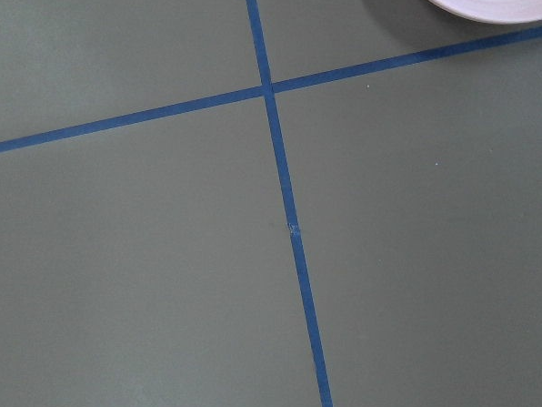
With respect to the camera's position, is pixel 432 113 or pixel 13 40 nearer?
pixel 432 113

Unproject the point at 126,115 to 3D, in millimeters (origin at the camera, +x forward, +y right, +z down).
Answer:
(418, -141, -86)

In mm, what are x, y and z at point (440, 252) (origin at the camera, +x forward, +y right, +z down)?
(388, 156, 45)

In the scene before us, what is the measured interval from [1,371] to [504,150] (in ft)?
1.75

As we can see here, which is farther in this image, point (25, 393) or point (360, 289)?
point (25, 393)

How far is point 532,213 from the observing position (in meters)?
0.38

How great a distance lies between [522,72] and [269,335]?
0.34 metres

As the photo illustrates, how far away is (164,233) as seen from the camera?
16.27 inches

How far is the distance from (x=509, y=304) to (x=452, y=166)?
136 millimetres

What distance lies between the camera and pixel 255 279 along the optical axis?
0.40m

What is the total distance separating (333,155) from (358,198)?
1.87 inches

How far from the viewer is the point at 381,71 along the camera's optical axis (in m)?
0.40

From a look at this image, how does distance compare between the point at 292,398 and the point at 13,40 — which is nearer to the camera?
the point at 292,398

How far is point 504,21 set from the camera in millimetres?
350

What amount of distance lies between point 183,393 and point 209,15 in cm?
36.6

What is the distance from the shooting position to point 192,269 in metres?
0.41

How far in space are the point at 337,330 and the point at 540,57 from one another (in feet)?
1.02

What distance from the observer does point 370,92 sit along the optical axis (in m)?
0.40

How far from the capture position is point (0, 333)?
428mm

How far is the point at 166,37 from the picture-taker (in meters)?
0.41

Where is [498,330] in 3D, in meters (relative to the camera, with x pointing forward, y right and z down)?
(0.382, 0.208, 0.116)
